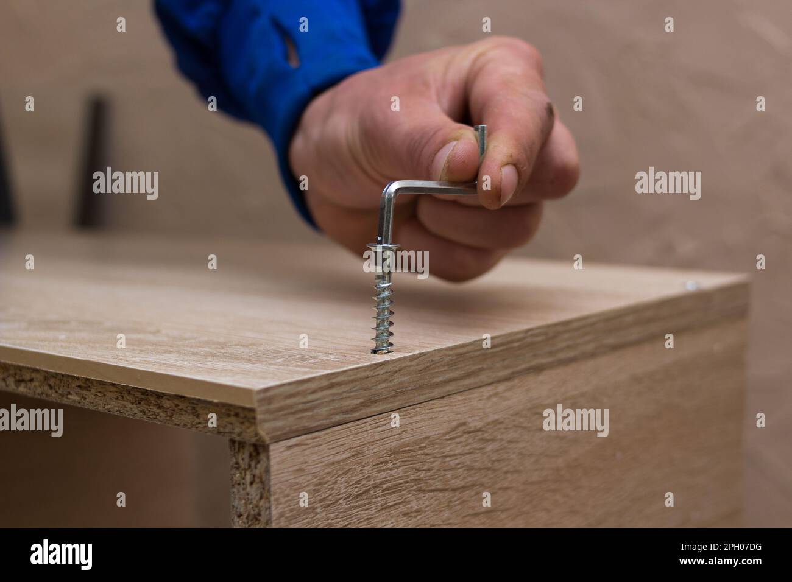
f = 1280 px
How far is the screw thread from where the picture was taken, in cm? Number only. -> 40.0
